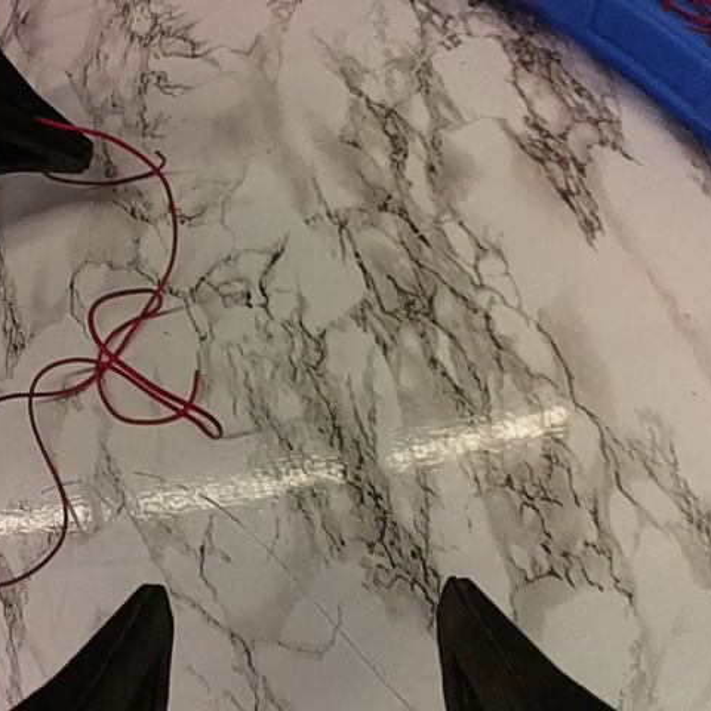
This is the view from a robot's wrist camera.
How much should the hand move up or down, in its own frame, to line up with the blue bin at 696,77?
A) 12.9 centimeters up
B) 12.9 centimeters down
A
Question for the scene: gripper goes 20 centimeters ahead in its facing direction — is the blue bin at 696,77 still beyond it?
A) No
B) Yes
A
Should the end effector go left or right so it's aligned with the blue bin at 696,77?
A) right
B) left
A
